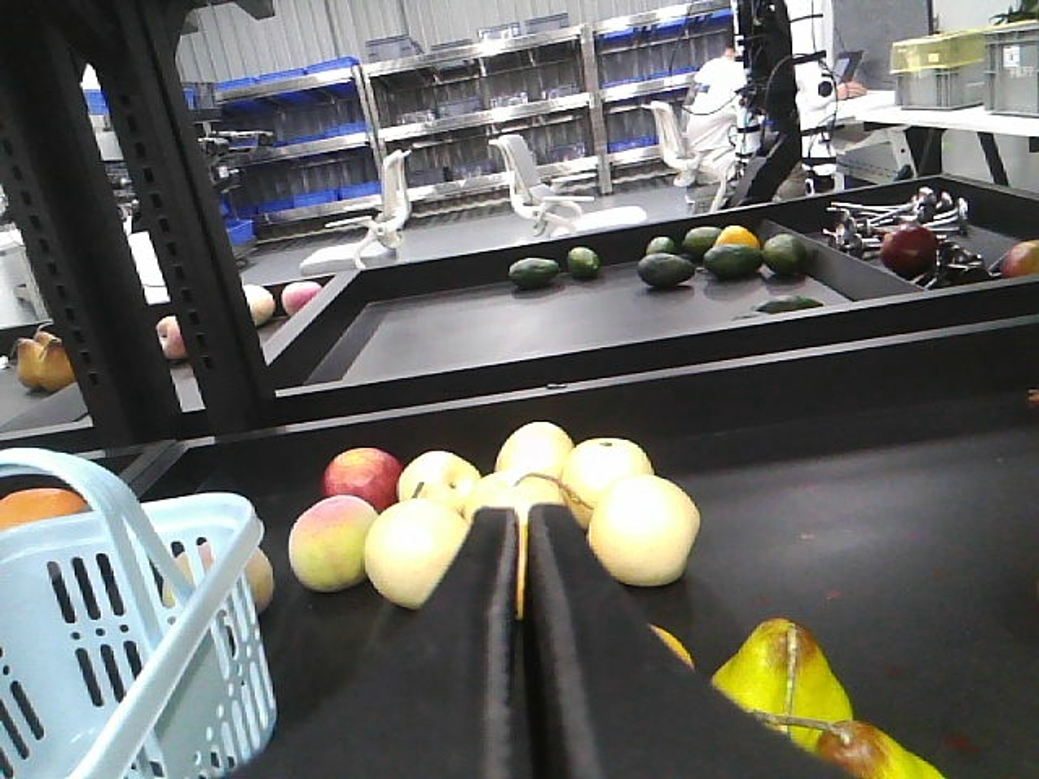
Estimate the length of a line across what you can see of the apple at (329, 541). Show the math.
True span ≈ 7.9 cm
Edge pixels: (321, 592), (338, 496)
Apparent span = √((338 − 321)² + (592 − 496)²) = 97 px
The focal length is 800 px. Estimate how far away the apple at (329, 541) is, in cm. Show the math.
Depth = focal length × true span / apparent span = 800 × 7.9 / 97 = 65.2 cm
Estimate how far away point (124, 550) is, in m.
0.362
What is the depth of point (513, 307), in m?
1.425
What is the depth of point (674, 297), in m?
1.312
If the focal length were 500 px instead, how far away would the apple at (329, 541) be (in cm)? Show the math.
Depth = focal length × true span / apparent span = 500 × 7.9 / 97 = 40.7 cm
